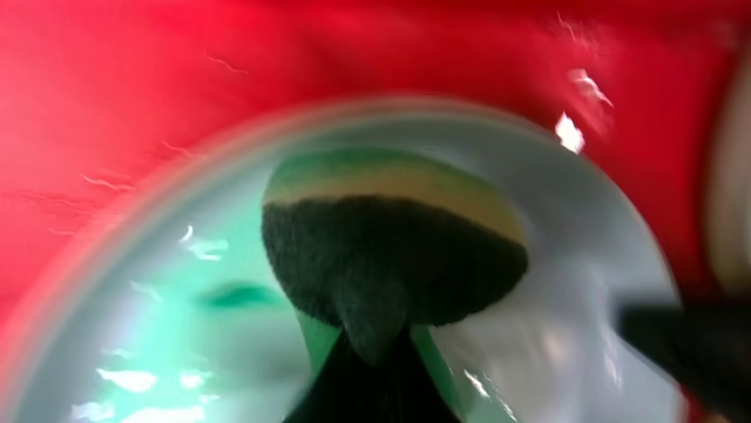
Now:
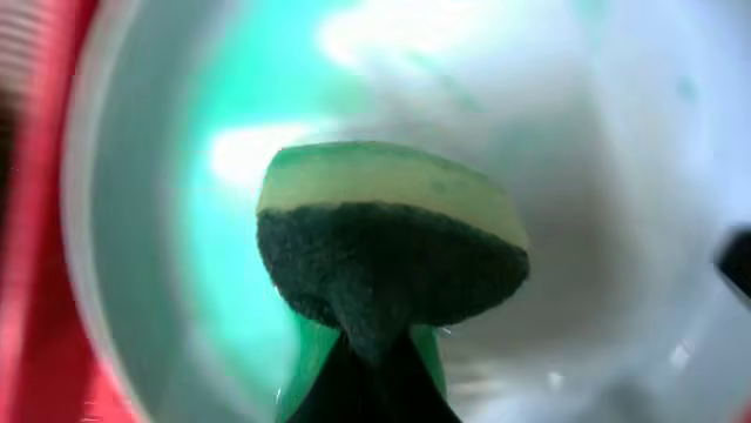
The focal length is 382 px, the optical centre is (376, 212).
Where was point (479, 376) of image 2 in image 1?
out of view
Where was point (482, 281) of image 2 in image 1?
moved
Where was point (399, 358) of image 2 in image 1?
on the gripper
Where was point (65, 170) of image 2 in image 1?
out of view
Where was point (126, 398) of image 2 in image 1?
out of view
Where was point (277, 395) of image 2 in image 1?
out of view
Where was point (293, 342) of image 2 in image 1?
out of view
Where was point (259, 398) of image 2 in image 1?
out of view
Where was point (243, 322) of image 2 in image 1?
out of view
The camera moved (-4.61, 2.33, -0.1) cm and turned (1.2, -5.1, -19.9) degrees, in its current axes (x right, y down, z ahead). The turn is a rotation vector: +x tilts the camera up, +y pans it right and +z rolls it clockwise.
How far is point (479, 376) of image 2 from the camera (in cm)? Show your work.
In image 1: out of view, so can't triangulate
Estimated depth ≈ 11.4 cm
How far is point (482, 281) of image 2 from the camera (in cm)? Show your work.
In image 1: it moved, so can't triangulate
Estimated depth ≈ 10.5 cm
